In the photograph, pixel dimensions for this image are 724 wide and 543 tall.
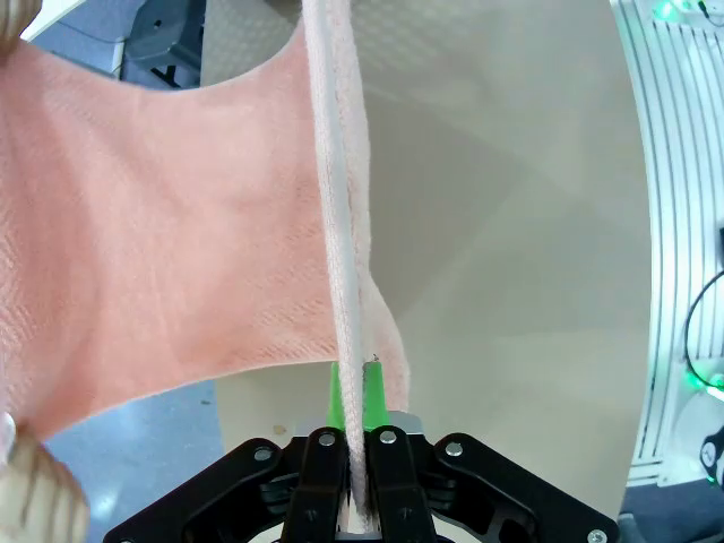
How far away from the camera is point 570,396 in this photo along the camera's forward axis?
45.3 cm

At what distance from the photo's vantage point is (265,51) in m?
0.507

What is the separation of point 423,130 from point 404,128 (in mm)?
24

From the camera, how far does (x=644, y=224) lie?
414 mm

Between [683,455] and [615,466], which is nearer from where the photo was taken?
[615,466]

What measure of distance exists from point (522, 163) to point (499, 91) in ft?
0.309

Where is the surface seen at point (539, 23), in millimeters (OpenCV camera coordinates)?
(227, -326, 419)

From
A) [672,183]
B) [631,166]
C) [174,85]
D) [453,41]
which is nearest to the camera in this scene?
[631,166]

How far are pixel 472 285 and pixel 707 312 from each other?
18.12 inches

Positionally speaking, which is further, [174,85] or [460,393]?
[174,85]

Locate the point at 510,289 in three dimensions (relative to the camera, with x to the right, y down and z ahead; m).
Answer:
(0.175, 0.013, 0.461)

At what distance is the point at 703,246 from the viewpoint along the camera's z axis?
20.18 inches

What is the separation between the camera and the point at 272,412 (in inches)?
21.60

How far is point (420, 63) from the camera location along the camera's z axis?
1.514 feet

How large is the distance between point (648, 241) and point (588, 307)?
11.4cm

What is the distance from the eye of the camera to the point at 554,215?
0.442 metres

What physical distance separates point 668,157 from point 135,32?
5.264 ft

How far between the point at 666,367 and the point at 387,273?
1.668ft

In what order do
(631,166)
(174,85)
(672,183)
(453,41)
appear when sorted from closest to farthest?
(631,166), (453,41), (672,183), (174,85)

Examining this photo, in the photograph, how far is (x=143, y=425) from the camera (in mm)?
1747

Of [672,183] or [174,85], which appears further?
[174,85]

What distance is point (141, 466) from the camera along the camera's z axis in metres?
1.785

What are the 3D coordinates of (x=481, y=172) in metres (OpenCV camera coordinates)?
(0.141, -0.124, 0.458)
